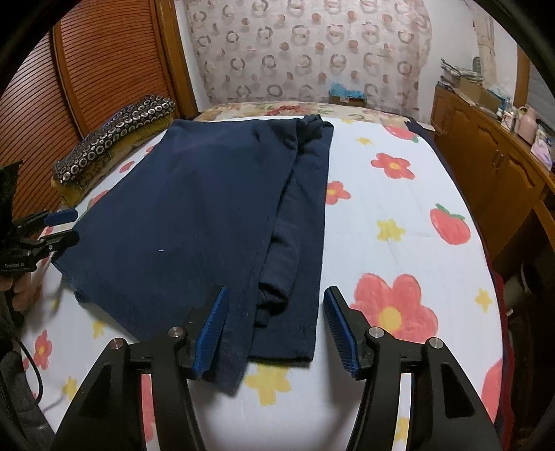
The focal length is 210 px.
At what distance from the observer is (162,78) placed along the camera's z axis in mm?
909

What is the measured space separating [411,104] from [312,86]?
0.915m

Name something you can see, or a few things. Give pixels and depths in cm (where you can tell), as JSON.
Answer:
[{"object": "wooden slatted door", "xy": [97, 80]}, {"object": "patterned curtain", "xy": [312, 52], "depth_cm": 131.2}]

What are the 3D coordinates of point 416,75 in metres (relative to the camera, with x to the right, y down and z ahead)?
(1.187, -1.356, 1.157)

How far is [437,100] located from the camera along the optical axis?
3.939 ft

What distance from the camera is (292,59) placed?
140.4 cm

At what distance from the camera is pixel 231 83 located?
1670 millimetres

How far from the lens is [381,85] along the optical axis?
53.68 inches

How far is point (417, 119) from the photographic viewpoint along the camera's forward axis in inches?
57.54

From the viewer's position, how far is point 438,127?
4.194 feet

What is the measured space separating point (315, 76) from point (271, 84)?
404 mm

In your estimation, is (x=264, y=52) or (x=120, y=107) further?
(x=264, y=52)

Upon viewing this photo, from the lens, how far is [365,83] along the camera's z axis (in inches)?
55.13

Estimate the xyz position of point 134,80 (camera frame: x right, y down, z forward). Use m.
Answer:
(-0.751, -0.811, 0.723)

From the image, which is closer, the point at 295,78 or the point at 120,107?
the point at 120,107

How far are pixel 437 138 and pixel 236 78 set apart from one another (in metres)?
1.894

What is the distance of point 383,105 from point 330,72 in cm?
54.4
